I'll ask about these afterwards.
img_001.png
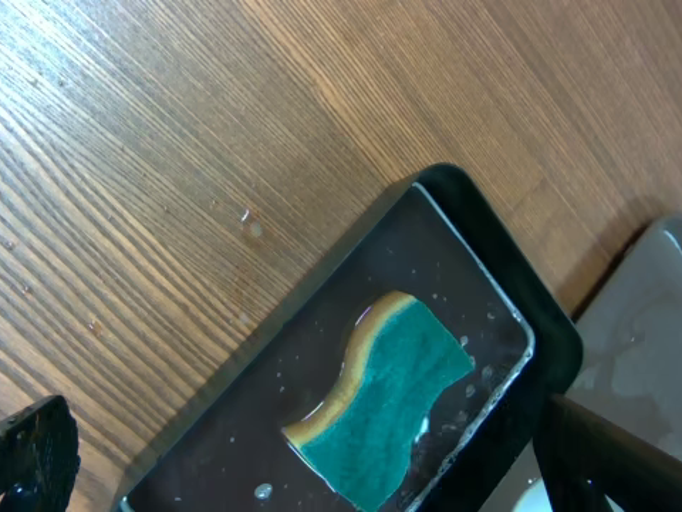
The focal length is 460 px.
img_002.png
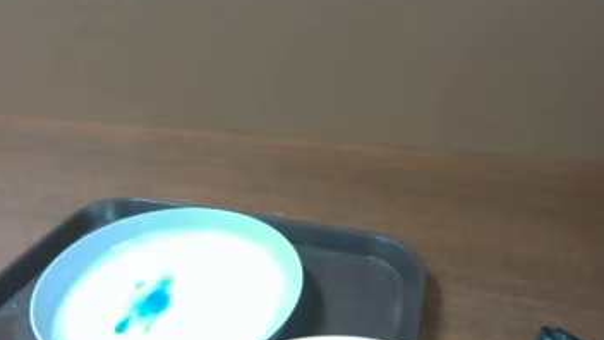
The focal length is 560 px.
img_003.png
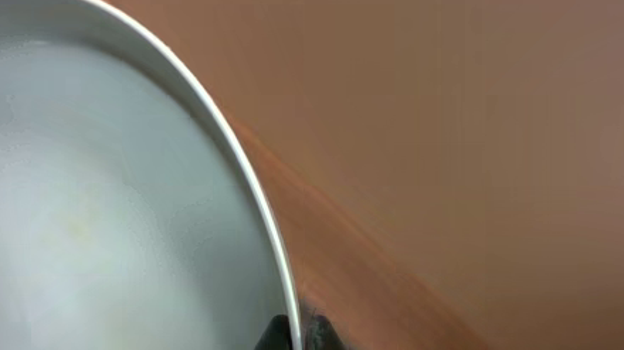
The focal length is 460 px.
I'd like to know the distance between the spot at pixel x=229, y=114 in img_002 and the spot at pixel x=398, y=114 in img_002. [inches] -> 7.8
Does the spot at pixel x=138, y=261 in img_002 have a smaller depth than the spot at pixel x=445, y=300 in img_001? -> No.
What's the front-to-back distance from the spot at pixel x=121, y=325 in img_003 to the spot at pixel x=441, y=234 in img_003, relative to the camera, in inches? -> 21.3
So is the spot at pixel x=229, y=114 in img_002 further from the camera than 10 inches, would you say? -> Yes.
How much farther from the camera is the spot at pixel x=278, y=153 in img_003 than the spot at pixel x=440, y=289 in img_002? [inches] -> 9.3
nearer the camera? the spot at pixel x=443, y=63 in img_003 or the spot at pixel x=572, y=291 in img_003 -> spot at pixel x=443, y=63 in img_003
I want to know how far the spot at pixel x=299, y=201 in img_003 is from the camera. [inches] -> 24.4
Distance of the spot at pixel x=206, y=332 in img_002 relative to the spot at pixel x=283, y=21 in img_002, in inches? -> 14.0
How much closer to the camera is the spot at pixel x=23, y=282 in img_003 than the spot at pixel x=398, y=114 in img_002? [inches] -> 19.1
